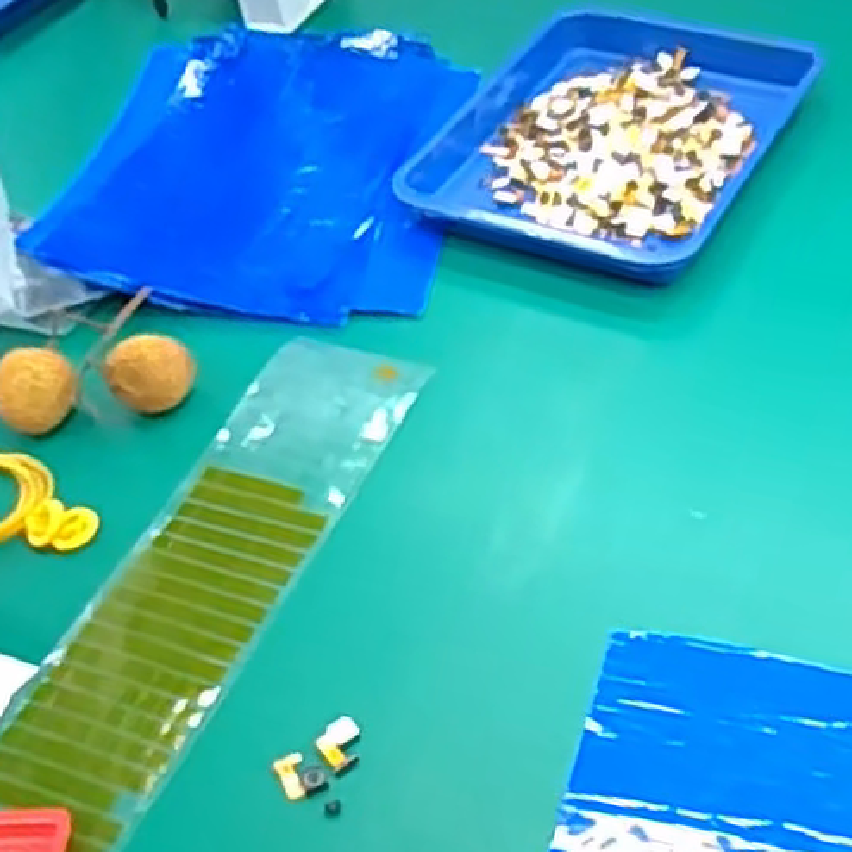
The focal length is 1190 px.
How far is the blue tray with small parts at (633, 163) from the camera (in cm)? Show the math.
Edges: (395, 192), (820, 63)
Actual size ≈ 24.0 cm
Apparent size = sqrt((820 - 395)^2 + (192 - 63)^2) = 444 px
Distance = focal length * actual size / apparent size = 1190 * 24.0 / 444 = 64.3 cm
